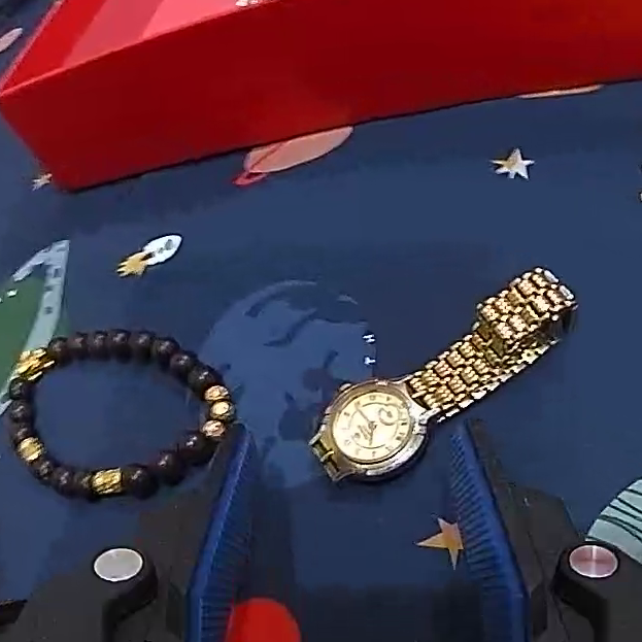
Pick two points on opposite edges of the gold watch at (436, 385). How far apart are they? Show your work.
Physical span ~ 6.3 cm
Opposite edges: (320, 461), (574, 297)
Span in pixels = sqrt((574 - 320)**2 + (461 - 297)**2) = 302 px
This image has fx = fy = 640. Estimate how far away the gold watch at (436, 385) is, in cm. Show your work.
Depth = focal length * physical span / span in pixels = 640 * 6.3 / 302 = 13.4 cm
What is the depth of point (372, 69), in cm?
17.2
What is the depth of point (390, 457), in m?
0.126
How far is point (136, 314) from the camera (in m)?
0.174
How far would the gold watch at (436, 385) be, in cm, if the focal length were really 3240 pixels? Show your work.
Depth = focal length * physical span / span in pixels = 3240 * 6.3 / 302 = 67.6 cm
